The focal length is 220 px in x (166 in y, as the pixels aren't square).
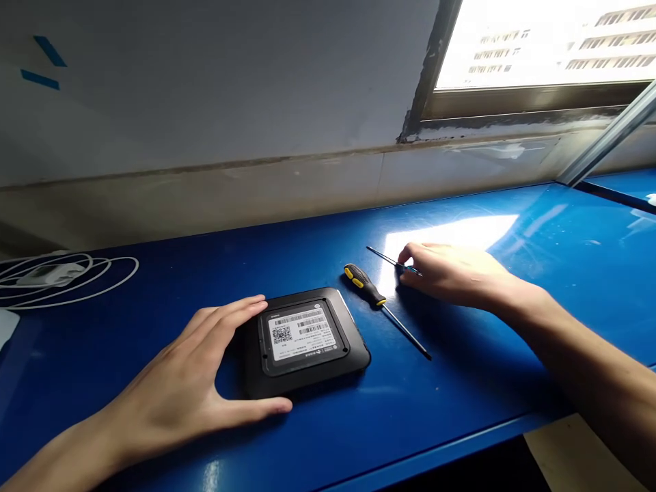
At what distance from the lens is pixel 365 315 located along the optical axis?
0.802 feet

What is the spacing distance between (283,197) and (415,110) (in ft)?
0.934

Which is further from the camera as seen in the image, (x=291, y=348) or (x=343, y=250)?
(x=343, y=250)

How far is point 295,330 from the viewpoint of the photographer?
21.2cm

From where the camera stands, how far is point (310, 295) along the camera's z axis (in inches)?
9.71

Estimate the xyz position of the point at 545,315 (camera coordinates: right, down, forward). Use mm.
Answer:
(161, 68, 160)

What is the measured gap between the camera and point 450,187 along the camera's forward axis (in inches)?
18.96

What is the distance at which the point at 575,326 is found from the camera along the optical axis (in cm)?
16.0

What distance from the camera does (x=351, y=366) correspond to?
18.9 cm

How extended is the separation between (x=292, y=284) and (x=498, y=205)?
1.492 feet

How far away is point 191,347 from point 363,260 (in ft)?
0.748

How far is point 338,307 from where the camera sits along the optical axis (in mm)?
232

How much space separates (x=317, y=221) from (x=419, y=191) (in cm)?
24.8

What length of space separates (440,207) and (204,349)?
1.520 feet

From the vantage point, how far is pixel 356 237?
1.180ft

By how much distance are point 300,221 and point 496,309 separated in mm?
322

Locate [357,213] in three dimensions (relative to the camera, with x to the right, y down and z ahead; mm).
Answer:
(59, -87, 429)

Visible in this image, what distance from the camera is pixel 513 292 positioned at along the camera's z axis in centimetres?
17.2

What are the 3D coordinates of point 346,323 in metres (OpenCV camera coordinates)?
(0.019, 0.103, 0.218)
